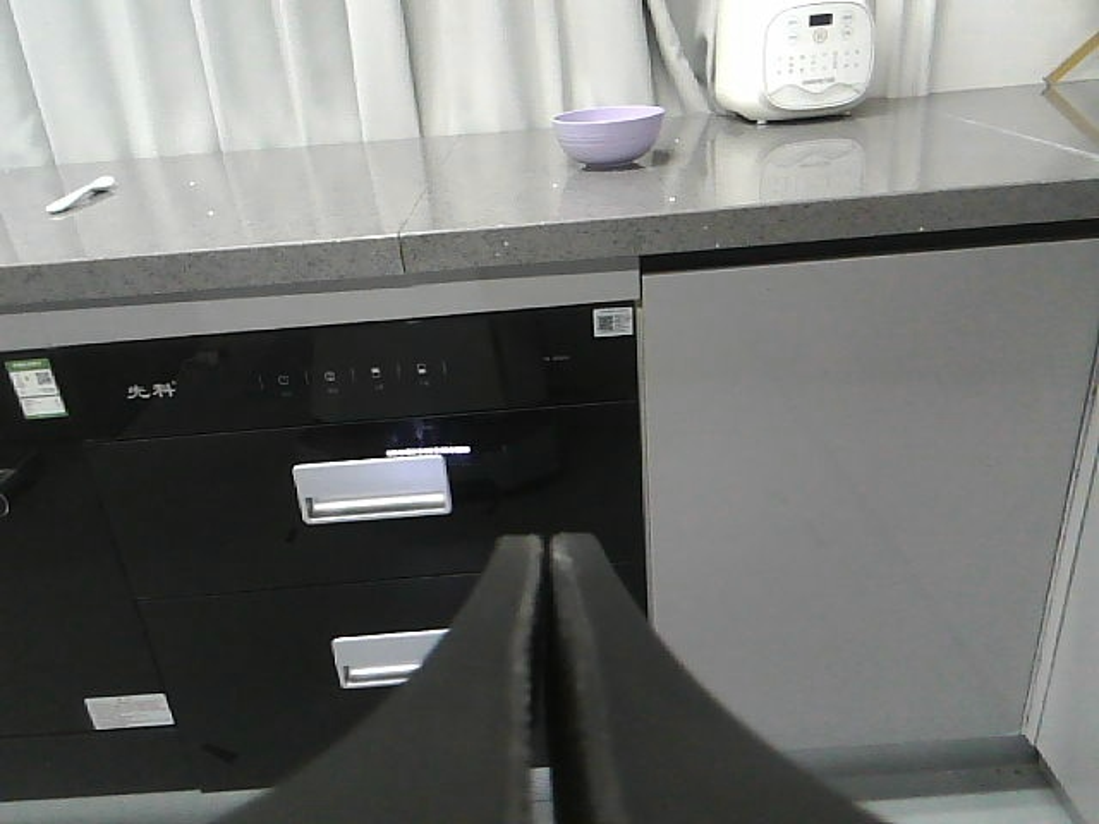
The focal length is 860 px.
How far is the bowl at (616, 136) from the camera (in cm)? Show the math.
Physical size: about 11.5 cm
Edges: (559, 139), (658, 134)
Size in pixels = sqrt((658 - 559)^2 + (139 - 134)^2) = 99 px
Distance = focal length * physical size / size in pixels = 860 * 11.5 / 99 = 99.9 cm
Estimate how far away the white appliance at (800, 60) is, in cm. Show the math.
Physical size: about 22.8 cm
Edges: (713, 60), (873, 60)
Size in pixels = 873 - 713 = 160 px
Distance = focal length * physical size / size in pixels = 860 * 22.8 / 160 = 122.5 cm
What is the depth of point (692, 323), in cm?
86.5
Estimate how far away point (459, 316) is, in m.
0.86
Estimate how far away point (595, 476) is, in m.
0.94
